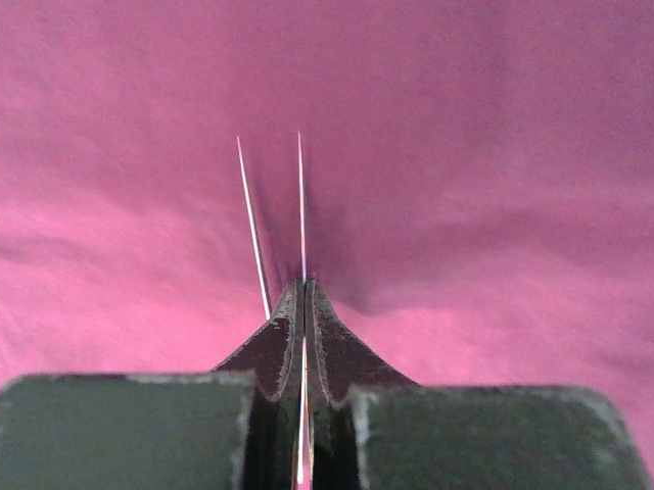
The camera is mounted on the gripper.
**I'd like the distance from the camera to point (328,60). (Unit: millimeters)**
127 mm

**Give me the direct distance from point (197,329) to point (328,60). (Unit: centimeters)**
10.2 cm

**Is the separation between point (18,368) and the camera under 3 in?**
no

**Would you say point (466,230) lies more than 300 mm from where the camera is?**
no

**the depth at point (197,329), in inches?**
6.3 in

